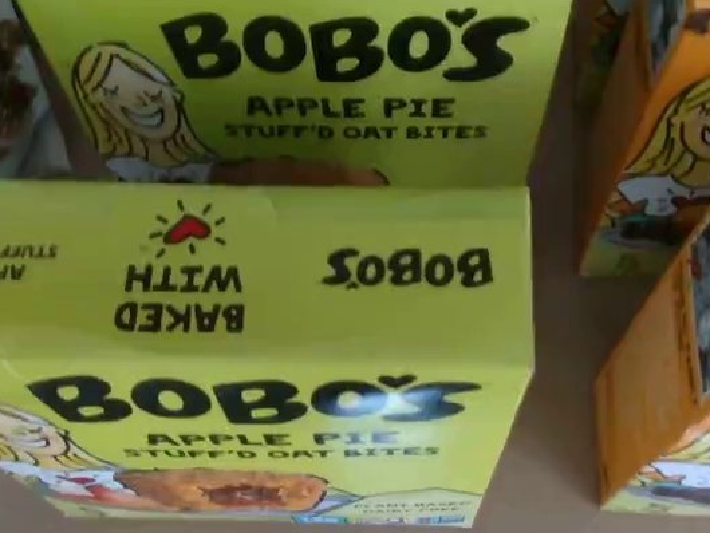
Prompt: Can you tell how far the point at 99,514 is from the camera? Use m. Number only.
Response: 0.298

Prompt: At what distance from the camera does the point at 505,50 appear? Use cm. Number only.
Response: 24.3

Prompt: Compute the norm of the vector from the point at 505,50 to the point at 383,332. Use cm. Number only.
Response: 11.1

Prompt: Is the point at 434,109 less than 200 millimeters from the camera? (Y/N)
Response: N

